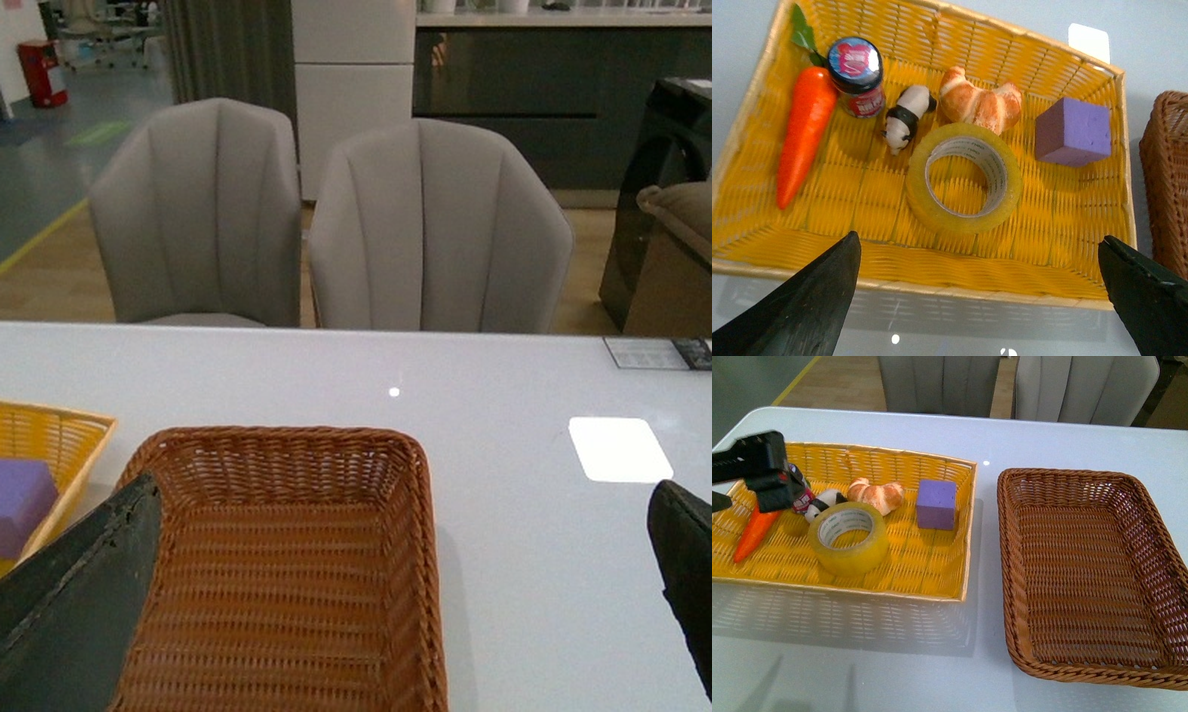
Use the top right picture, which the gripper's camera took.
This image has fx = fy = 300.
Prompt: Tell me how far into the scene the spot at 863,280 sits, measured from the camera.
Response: Around 22.8 centimetres.

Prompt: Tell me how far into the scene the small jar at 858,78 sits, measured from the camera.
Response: Around 24.8 centimetres.

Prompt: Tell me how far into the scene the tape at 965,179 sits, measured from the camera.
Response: Around 33.4 centimetres.

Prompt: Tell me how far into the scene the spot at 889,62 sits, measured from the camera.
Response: Around 34.4 centimetres.

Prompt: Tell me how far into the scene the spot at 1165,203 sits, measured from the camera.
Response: Around 32.3 centimetres.

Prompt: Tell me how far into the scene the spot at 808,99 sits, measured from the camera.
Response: Around 27.8 centimetres.

